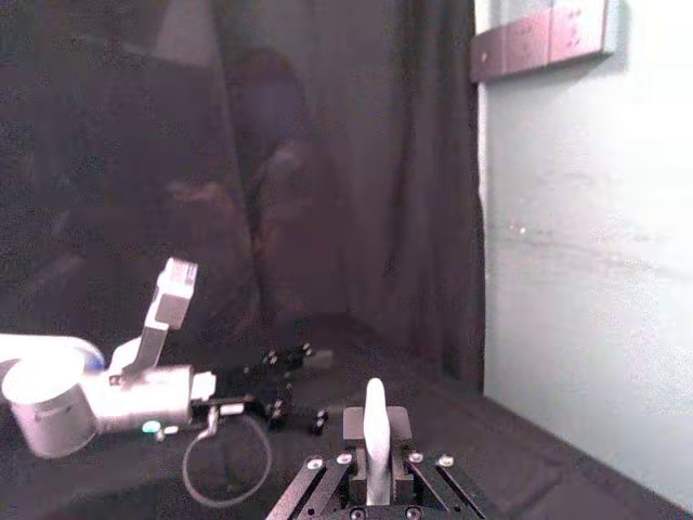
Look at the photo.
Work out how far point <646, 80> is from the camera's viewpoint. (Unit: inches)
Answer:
24.4 inches
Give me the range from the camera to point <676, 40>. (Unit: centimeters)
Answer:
58.4 centimeters
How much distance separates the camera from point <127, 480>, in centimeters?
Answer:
48.6 centimeters
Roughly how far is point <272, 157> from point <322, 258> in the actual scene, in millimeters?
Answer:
234 millimeters
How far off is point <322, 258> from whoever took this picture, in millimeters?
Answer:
916 millimeters
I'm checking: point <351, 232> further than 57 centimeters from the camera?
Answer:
Yes
